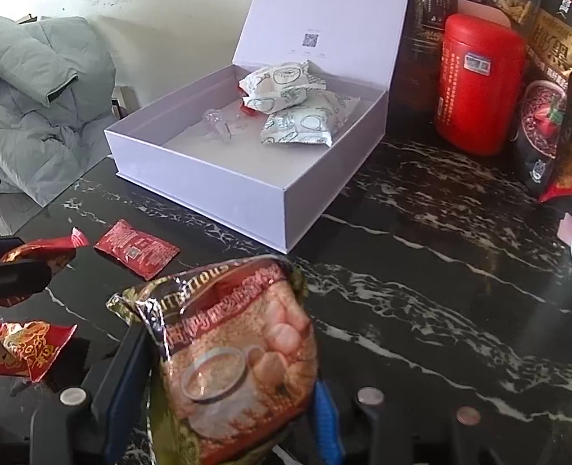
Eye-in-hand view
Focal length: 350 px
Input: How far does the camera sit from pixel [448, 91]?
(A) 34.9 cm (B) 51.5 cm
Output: (A)
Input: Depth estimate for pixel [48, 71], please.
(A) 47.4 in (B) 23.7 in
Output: (B)
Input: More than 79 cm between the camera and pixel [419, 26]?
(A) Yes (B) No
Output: (B)
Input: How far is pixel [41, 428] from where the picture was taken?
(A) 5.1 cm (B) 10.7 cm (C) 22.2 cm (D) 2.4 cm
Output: (A)
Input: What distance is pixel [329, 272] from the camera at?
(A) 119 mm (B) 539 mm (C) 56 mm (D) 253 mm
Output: (D)
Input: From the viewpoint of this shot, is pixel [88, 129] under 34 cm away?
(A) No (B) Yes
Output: (A)
